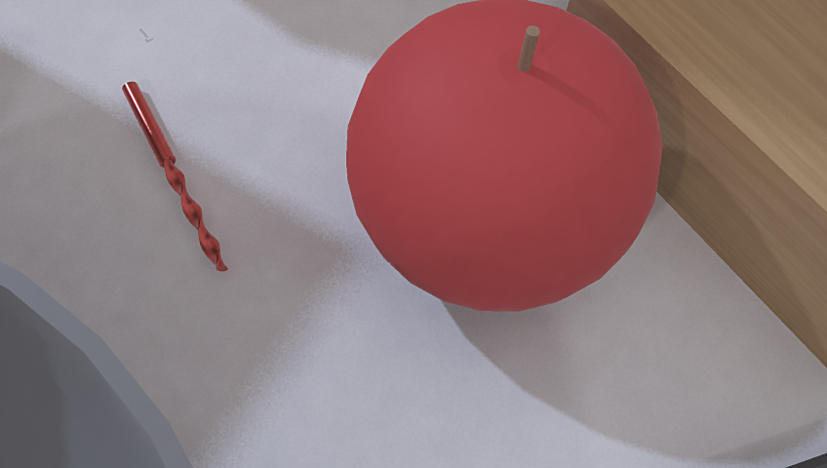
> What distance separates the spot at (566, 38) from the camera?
15.5cm
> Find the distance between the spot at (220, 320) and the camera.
19.3cm
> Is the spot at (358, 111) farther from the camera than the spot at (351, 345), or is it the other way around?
The spot at (351, 345)
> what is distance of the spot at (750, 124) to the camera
17.6cm
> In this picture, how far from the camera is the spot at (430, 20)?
16.6cm
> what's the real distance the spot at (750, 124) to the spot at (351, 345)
10.7cm
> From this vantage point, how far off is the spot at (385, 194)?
15.7cm
